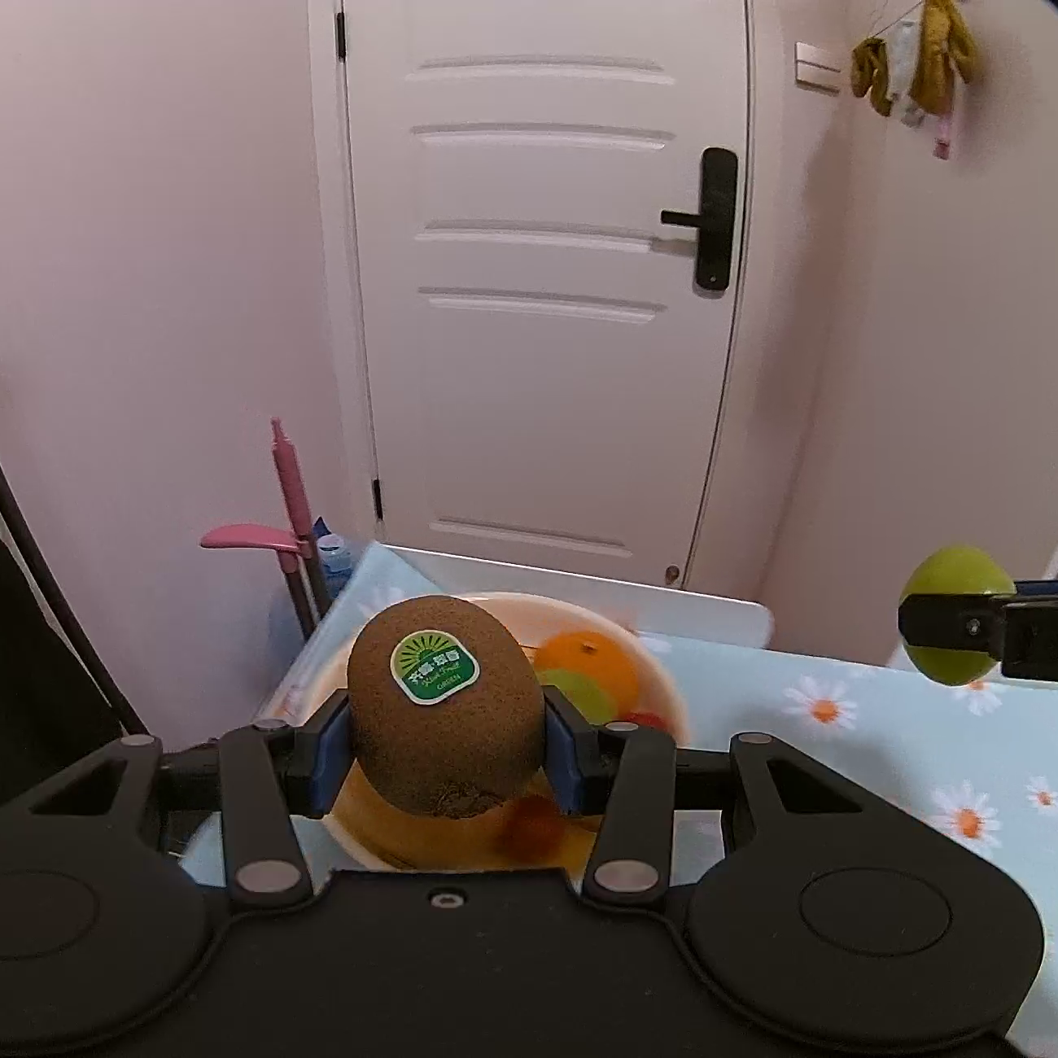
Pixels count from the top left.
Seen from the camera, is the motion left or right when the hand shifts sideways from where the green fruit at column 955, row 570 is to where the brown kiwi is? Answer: Left.
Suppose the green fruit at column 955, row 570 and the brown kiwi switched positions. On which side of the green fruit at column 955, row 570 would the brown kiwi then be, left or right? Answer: Right.
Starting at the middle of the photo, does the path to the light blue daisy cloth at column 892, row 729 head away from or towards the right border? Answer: Towards.
